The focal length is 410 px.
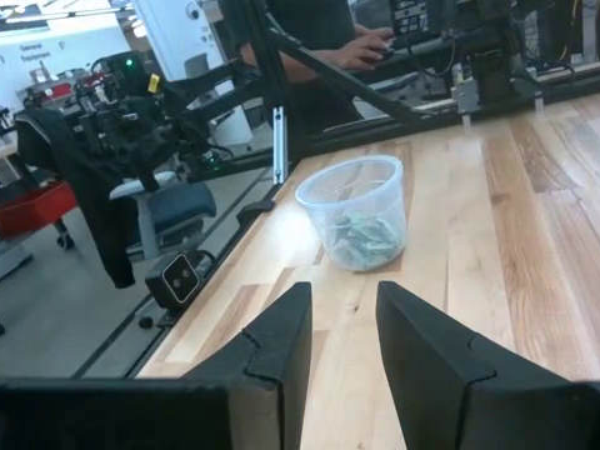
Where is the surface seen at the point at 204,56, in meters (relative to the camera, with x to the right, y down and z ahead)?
(-1.044, -1.837, 4.450)

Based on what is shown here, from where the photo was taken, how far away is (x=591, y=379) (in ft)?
0.737

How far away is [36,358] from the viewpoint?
210.5 cm

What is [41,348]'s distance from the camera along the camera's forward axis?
2.181 meters

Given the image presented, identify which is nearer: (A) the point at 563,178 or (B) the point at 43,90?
(A) the point at 563,178

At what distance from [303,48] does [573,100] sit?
0.441m

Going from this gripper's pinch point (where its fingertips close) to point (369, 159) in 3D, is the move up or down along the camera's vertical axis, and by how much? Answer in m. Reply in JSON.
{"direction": "up", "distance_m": 0.086}

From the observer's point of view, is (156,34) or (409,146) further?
(156,34)

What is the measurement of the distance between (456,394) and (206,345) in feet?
1.126

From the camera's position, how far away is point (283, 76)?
0.728 metres

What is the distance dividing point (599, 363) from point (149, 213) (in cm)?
167.2

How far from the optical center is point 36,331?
93.44 inches

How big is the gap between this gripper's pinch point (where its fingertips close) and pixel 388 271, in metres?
0.283

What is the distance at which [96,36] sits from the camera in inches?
174.96

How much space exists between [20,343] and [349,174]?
260.0 cm

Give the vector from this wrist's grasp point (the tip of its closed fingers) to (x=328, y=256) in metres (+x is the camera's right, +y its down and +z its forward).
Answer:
(0.019, 0.016, 0.338)

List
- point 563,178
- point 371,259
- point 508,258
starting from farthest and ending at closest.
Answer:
point 563,178, point 371,259, point 508,258

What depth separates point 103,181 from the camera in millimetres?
1565

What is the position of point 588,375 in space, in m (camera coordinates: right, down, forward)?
(0.165, 0.086, 0.228)

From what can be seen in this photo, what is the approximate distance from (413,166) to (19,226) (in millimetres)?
3454

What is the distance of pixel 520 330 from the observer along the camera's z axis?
0.271 metres

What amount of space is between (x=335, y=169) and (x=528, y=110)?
1.333 feet

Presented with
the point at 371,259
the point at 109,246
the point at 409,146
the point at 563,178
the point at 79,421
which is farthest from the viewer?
the point at 109,246

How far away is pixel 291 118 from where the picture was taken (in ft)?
2.515

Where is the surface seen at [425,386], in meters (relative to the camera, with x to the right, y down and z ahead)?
(0.023, 0.030, 0.074)

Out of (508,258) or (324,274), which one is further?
(324,274)

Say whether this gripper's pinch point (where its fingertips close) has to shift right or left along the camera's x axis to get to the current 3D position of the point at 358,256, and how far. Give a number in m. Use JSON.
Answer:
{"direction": "right", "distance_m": 0.044}
